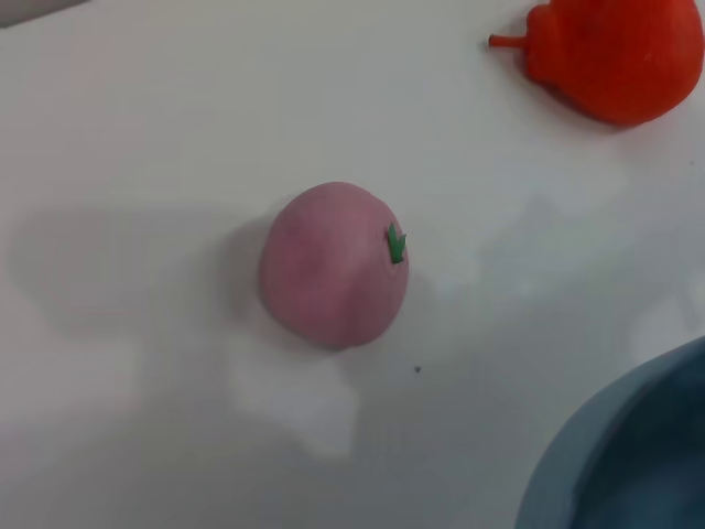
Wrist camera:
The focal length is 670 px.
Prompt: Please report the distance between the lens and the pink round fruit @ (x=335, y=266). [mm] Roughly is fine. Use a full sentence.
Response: The camera is separated from the pink round fruit @ (x=335, y=266) by 237 millimeters.

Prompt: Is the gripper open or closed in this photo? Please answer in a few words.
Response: Cannot be determined from this view.

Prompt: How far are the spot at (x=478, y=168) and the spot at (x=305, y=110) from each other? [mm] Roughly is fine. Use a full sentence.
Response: Going straight from the spot at (x=478, y=168) to the spot at (x=305, y=110) covers 88 millimeters.

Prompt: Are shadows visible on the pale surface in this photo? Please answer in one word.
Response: Yes

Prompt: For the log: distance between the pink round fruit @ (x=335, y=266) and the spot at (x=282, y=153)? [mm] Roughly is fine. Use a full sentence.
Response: The spot at (x=282, y=153) lies at a distance from the pink round fruit @ (x=335, y=266) of about 89 millimeters.

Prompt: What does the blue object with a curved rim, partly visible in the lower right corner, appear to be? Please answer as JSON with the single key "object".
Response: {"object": "bowl"}

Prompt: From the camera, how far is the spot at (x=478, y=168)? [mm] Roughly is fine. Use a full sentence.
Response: The camera is separated from the spot at (x=478, y=168) by 326 millimeters.

